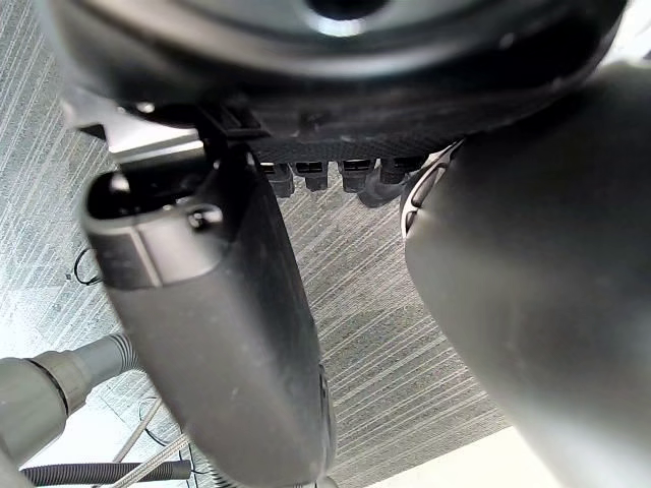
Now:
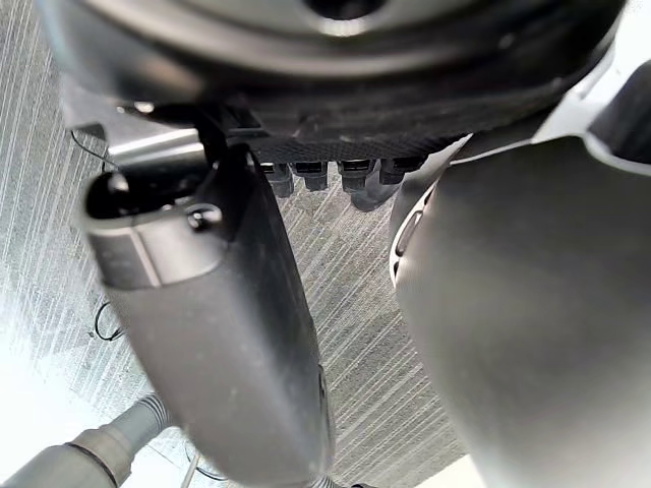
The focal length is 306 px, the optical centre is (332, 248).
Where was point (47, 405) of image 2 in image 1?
[8, 339]
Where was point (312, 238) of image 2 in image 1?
[311, 223]
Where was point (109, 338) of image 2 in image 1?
[86, 282]
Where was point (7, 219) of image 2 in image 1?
[8, 143]
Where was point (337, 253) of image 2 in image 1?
[332, 243]
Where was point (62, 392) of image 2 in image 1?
[26, 330]
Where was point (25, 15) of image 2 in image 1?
out of view
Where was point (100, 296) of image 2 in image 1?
[85, 239]
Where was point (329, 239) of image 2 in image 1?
[327, 227]
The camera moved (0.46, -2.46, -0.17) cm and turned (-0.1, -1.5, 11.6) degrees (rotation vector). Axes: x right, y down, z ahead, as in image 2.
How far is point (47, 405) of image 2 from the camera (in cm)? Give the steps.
Same point in image 1: (8, 339)
Lens distortion: too large to triangulate
Depth ≈ 98.7 cm
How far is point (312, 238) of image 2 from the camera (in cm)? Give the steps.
Same point in image 1: (311, 223)
Lens distortion: small
With the camera's turn undone = (311, 223) rotated by (0.1, 1.5, -11.6) degrees = (314, 226)
Parallax in y = 226 − 238 = -12 px
Pixels from centre = 226 − 248 = -22 px
Depth = (focal length × move down − pixels from centre × move ahead) ÷ parallax = (306 × (-2.46) − (-22) × (-0.17)) ÷ (-12) = (-752.76 − 3.74) ÷ (-12) = -756.5 ÷ (-12) = 63.0 cm
